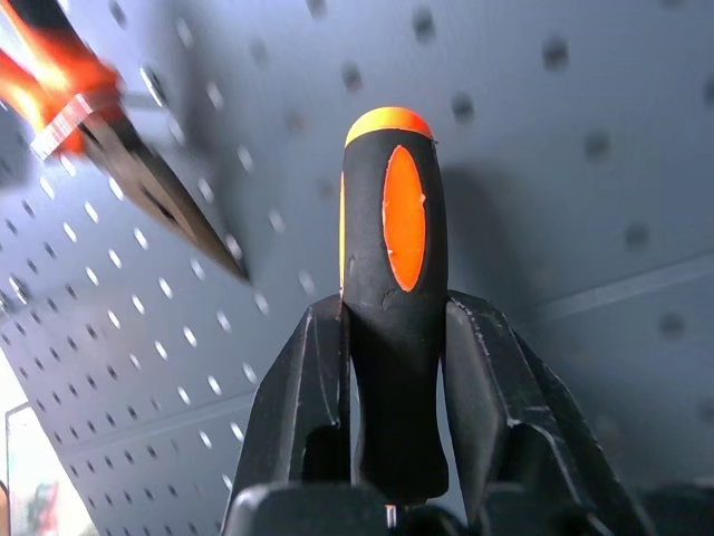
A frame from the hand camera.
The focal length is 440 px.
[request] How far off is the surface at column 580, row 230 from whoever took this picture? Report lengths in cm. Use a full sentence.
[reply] The surface at column 580, row 230 appears at a camera distance of 12 cm.
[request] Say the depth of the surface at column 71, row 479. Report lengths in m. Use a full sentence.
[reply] The camera is separated from the surface at column 71, row 479 by 0.29 m.
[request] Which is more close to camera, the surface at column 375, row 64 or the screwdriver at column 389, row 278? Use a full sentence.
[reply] In the comparison between the surface at column 375, row 64 and the screwdriver at column 389, row 278, the closer to the camera is the screwdriver at column 389, row 278.
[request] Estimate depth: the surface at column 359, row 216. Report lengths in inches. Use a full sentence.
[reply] The estimated depth of the surface at column 359, row 216 from the camera is 4 in.
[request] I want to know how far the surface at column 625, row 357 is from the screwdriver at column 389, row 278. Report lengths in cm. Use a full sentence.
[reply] The distance from the surface at column 625, row 357 to the screwdriver at column 389, row 278 is 8 cm.
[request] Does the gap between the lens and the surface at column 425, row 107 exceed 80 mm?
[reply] Yes.
